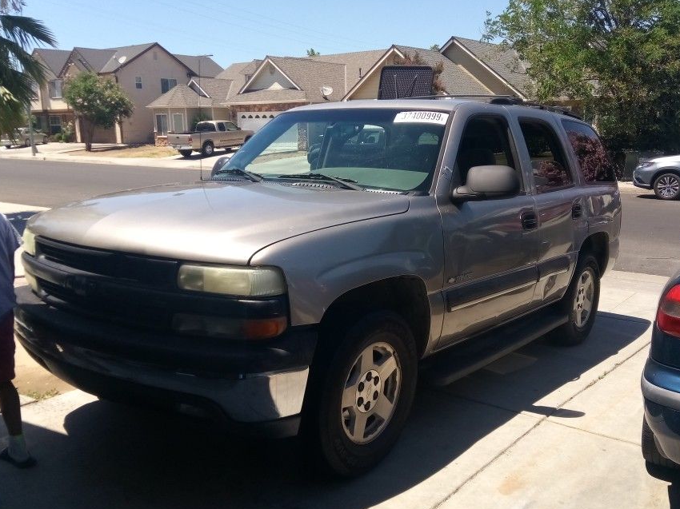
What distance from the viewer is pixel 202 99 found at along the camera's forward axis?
49.6 meters

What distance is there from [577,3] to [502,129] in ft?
66.9

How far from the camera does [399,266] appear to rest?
3702mm

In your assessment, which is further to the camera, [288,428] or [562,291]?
[562,291]

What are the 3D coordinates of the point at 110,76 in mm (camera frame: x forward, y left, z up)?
(52101, 15978, 12400)

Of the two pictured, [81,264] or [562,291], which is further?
[562,291]

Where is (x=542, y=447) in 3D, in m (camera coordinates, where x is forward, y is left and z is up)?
(4.14, -1.15, -1.10)

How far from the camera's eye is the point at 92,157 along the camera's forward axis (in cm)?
4170

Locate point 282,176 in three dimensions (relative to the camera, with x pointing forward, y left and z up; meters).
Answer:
(4.58, 0.35, 0.48)

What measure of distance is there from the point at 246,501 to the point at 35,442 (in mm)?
1398

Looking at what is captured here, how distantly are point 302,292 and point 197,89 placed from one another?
1961 inches

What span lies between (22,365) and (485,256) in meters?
3.41

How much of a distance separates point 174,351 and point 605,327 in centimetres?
484

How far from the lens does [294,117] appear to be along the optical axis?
5161 mm

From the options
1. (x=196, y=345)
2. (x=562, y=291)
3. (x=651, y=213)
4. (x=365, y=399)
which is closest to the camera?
(x=196, y=345)

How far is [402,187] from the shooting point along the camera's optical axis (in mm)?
4181

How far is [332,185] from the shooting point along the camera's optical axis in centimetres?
429

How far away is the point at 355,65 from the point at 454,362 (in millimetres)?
42962

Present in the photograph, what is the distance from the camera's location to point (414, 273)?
381 centimetres

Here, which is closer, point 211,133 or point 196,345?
point 196,345

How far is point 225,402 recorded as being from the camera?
10.1 feet

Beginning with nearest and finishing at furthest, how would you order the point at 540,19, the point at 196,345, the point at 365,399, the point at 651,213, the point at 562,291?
the point at 196,345 → the point at 365,399 → the point at 562,291 → the point at 651,213 → the point at 540,19

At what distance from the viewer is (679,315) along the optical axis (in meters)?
3.10
